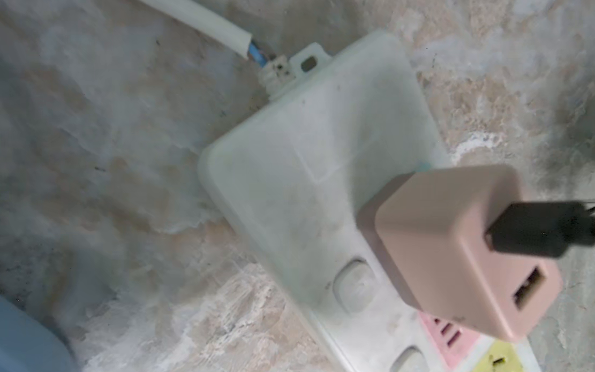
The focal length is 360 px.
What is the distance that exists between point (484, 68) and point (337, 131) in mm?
112

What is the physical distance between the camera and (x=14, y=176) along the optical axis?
11.2 cm

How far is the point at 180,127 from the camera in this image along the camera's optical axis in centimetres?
12.9

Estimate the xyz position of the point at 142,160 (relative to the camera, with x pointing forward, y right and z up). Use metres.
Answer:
(0.124, -0.050, 0.007)

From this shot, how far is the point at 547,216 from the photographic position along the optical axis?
0.07 m

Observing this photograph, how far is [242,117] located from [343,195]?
47 mm

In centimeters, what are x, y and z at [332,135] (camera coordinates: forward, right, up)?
(11.8, 1.2, 1.5)

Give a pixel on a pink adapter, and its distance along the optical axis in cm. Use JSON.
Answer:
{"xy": [455, 252], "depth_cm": 8.1}

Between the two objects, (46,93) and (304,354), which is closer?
(46,93)

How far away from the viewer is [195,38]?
13.2 centimetres

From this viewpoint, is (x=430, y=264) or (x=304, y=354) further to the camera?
(x=304, y=354)

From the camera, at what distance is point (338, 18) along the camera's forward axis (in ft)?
0.51

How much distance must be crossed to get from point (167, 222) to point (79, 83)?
46mm

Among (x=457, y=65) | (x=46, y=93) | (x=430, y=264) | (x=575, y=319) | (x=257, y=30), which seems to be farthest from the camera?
(x=575, y=319)

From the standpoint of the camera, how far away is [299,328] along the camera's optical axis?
0.14 m

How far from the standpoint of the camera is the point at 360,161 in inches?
4.78

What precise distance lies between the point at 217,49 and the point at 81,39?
0.04 metres

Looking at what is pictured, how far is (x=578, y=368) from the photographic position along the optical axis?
0.22 meters
